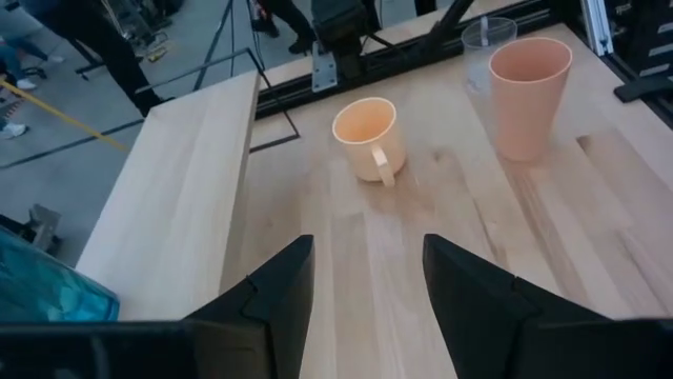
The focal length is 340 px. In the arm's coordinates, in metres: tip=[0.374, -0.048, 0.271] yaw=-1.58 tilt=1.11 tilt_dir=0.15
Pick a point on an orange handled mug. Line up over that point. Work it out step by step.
Orange handled mug: at (365, 130)
Spot straight below the gripper: below the picture
Offset right in the picture ~ -0.038 m
Offset up in the picture ~ 0.335 m
Picture right, in the arm's axes = (cos(yaw), sin(yaw)) = (cos(-1.58), sin(-1.58)) = (-0.009, -1.000)
Picture up, in the arm's axes = (-sin(yaw), cos(yaw)) = (1.000, -0.009)
Move = offset right * picture right + offset up * picture up = -0.038 * (-0.009, -1.000) + 0.335 * (1.000, -0.009) = (0.335, 0.035) m
New position = tip + move = (0.374, -0.048) + (0.335, 0.035) = (0.709, -0.013) m
Distance to move = sqrt(0.335**2 + 0.035**2) = 0.337 m
Lined up before the move (within 0.02 m)? 0.337 >= 0.02, so no
